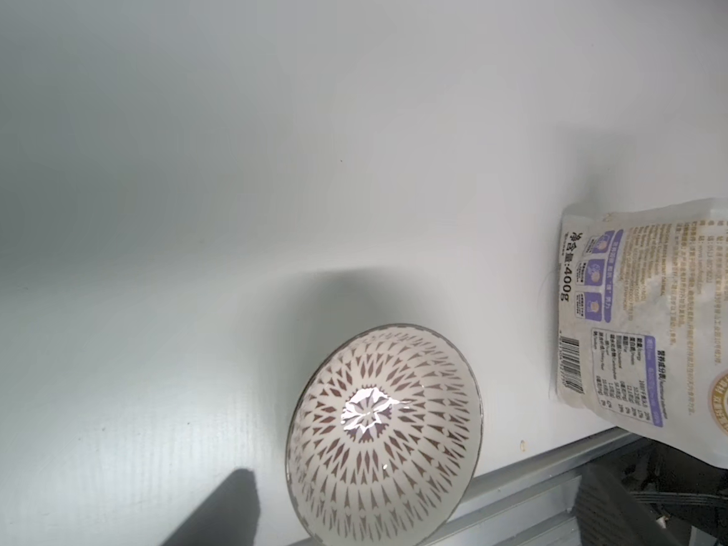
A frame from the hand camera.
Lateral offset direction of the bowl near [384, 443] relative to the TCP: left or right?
left
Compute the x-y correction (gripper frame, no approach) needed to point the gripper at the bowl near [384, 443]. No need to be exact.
0.02 metres to the left / 0.13 metres down
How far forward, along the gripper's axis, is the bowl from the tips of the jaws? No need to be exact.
0.12 metres
